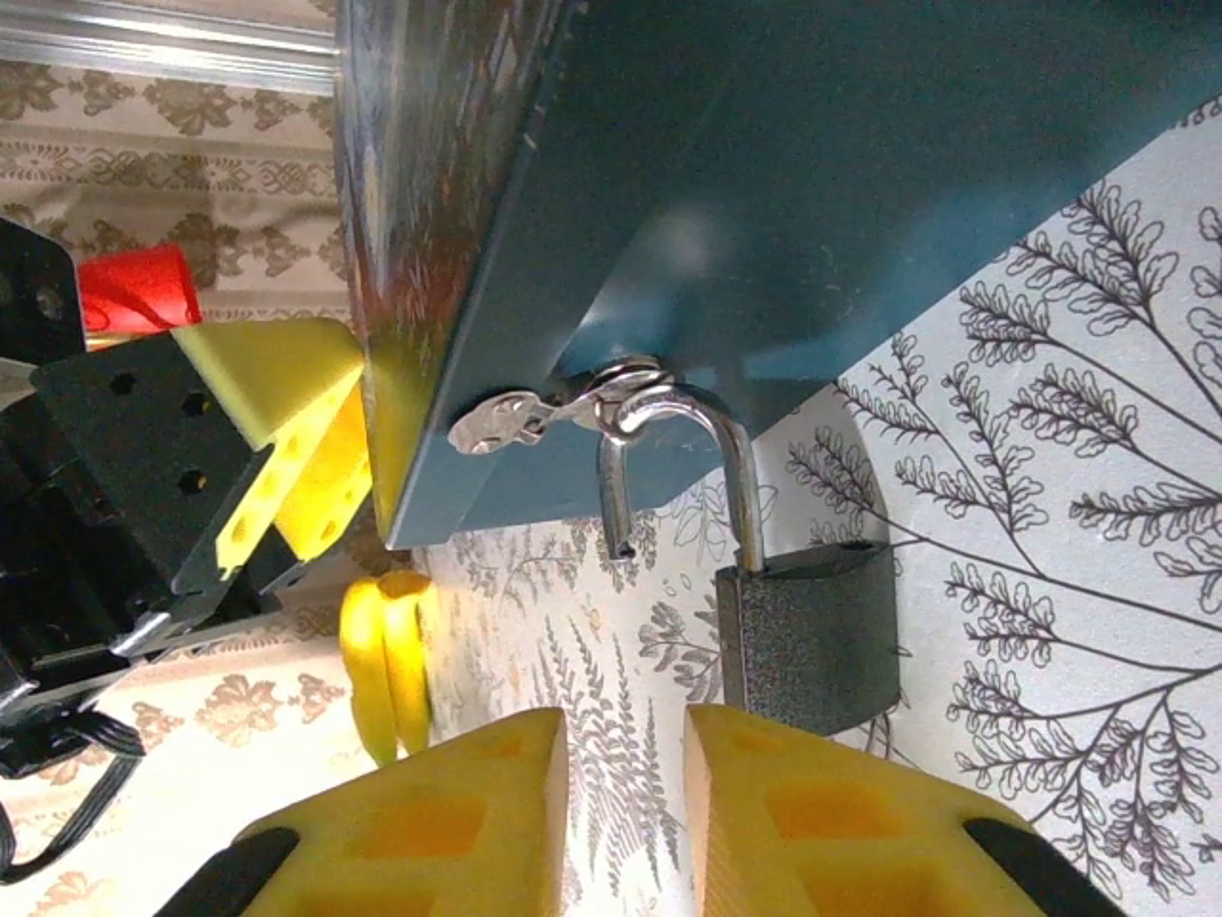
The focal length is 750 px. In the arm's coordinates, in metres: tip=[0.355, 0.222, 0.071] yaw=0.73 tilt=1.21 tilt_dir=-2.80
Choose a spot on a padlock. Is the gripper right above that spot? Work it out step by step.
Padlock: at (802, 640)
Going straight down, the gripper lands at: (969, 670)
Gap right in the picture: about -0.012 m
Gap up in the picture: about 0.004 m
Picture right, in the arm's axes = (cos(yaw), sin(yaw)) = (cos(0.73), sin(0.73)) = (0.745, 0.667)
Picture up, in the arm's axes = (-sin(yaw), cos(yaw)) = (-0.667, 0.745)
Move = gap right * picture right + gap up * picture up = -0.012 * (0.745, 0.667) + 0.004 * (-0.667, 0.745) = (-0.012, -0.005) m
New position = tip + move = (0.355, 0.222) + (-0.012, -0.005) = (0.343, 0.217) m
Length of the move = sqrt((-0.012)^2 + (-0.005)^2) = 0.013 m
Lined up (within 0.02 m)? 0.013 < 0.02, so yes
